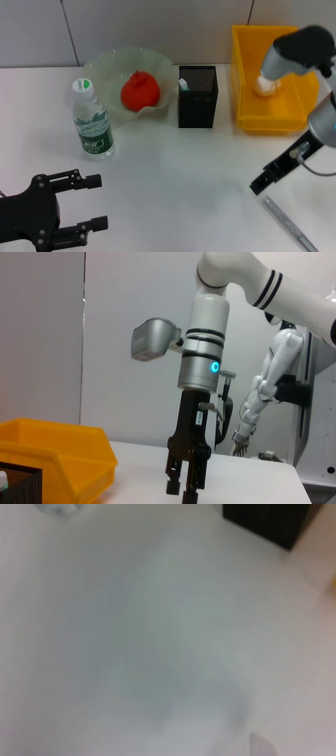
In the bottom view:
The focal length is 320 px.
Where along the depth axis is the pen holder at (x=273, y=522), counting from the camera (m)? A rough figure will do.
~0.26 meters.
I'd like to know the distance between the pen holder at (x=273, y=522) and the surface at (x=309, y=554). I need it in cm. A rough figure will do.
~5 centimeters.
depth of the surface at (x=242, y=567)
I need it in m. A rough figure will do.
~0.29 meters.
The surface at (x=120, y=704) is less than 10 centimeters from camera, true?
Nope.
